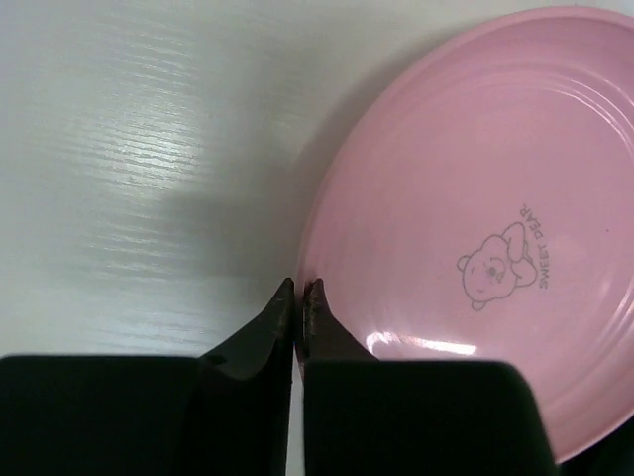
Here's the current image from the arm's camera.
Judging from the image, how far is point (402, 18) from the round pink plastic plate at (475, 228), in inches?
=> 3 inches.
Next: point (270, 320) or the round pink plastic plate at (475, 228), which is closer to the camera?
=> Point (270, 320).
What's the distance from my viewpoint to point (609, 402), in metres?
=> 0.19 metres.
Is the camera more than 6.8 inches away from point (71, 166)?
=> No.
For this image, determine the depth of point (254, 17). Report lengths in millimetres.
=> 123 millimetres.
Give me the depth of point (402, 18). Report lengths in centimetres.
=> 13 centimetres.
